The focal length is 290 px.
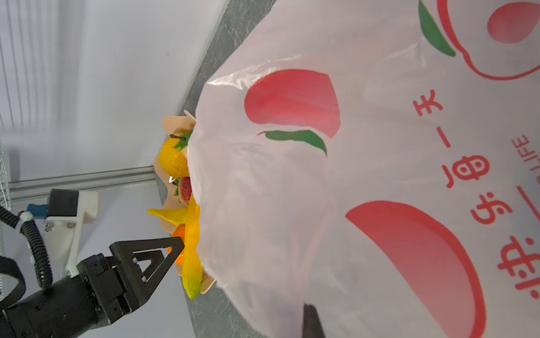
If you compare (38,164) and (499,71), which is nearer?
(499,71)

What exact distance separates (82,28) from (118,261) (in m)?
0.316

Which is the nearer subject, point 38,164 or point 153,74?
point 153,74

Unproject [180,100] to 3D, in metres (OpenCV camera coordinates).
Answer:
(-0.187, -0.137, 0.630)

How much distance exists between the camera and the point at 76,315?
303 mm

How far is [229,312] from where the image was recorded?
1.708 ft

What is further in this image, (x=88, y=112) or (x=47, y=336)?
(x=88, y=112)

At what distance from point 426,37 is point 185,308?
2.532 feet

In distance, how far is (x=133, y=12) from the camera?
43.0 centimetres

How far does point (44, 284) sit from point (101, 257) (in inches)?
2.01

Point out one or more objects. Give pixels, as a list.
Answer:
- plastic bag (385, 43)

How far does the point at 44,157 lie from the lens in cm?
64.0

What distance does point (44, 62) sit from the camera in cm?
45.7

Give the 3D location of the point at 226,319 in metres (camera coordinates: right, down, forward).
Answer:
(-0.074, 0.251, 0.536)

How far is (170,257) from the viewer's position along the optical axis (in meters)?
0.356

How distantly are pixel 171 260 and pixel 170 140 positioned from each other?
0.176 metres

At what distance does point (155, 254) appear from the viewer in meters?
0.357

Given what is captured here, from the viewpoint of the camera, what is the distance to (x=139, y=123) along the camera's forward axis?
0.654 m
